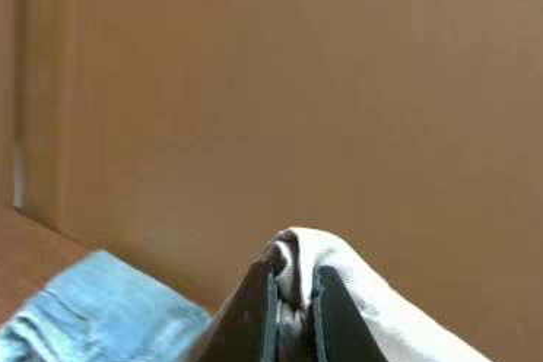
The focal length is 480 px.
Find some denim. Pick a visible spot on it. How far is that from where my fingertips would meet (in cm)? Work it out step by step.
Where the fingertips would meet: at (292, 287), depth: about 9.5 cm
Denim: at (108, 327), depth: about 64.7 cm
Forward = object depth - fingertip depth = 64.7 - 9.5 = 55.2 cm
Right of the fingertips: about -25.8 cm
Down from the fingertips: about 25.3 cm
Straight-line distance = sqrt(forward^2 + right^2 + down^2) = sqrt(55.2^2 + (-25.8)^2 + 25.3^2) = 66.0 cm
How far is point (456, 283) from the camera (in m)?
0.64
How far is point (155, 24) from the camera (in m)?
0.61
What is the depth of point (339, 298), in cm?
7.6
